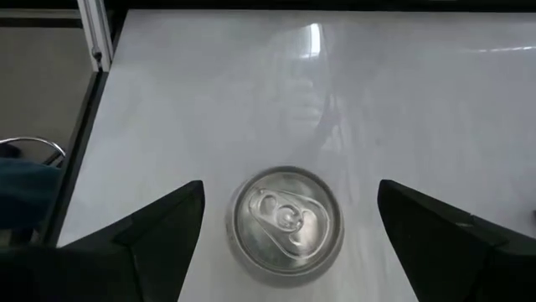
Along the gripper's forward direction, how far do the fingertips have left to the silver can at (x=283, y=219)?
~0.020 metres.

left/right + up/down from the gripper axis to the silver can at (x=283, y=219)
Left by 0.003 metres, down by 0.024 metres.

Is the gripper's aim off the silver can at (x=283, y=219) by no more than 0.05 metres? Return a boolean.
True

